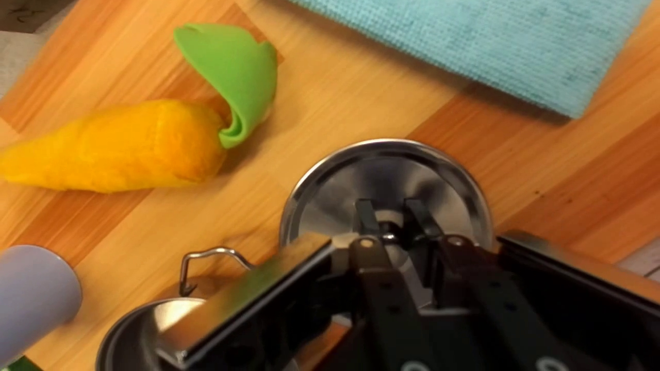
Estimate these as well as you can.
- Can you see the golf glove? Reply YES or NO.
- NO
- Give a pixel on a pot, and its distance along the optical axis in metres. If something is missing from the image, reply "unknown".
- <124, 335>, 0.185 m
- Determine the additional camera distance of the silver lid near <322, 211> over the spot at pixel <72, 139>. If something is missing from the image, reply "unknown".
- Approx. 0.032 m
